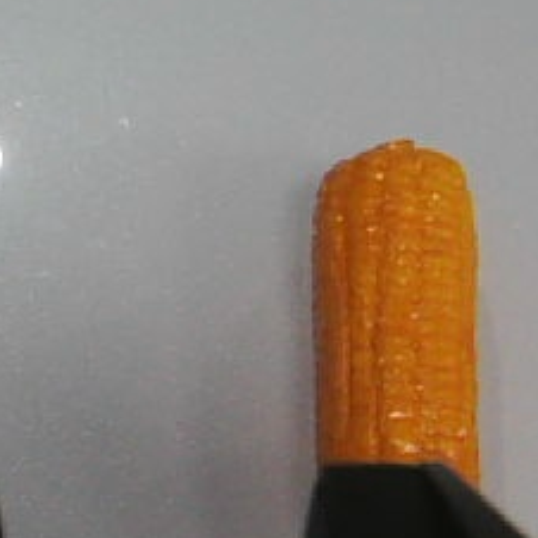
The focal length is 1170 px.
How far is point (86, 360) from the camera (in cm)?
33.8
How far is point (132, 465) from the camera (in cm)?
32.4
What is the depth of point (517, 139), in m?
0.363
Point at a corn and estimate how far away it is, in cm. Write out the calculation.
Position in the image: (393, 232)
Edges: (315, 315), (474, 312)
Span in the image = √((474 − 315)² + (315 − 312)²) = 159 px
Actual span ≈ 4.0 cm
Distance from the camera = focal length × actual span / span in the image = 1170 × 4.0 / 159 = 29.4 cm
